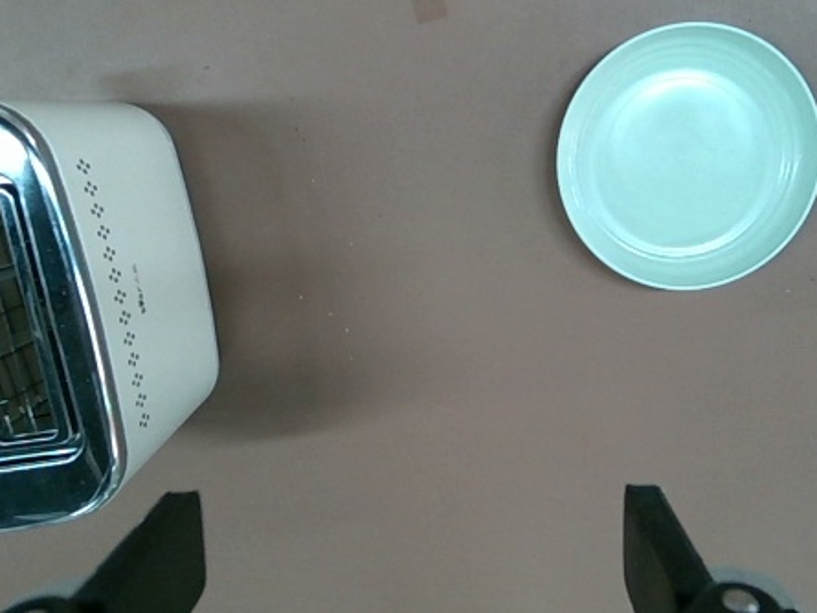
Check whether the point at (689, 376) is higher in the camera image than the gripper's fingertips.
Yes.
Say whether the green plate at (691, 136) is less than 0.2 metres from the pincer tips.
No.
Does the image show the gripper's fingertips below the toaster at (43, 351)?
Yes.
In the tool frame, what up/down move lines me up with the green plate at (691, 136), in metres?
up 0.104
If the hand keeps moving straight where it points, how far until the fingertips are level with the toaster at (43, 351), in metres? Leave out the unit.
0.230
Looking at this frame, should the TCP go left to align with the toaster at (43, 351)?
Yes.
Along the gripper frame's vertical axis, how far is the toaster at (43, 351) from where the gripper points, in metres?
down 0.023
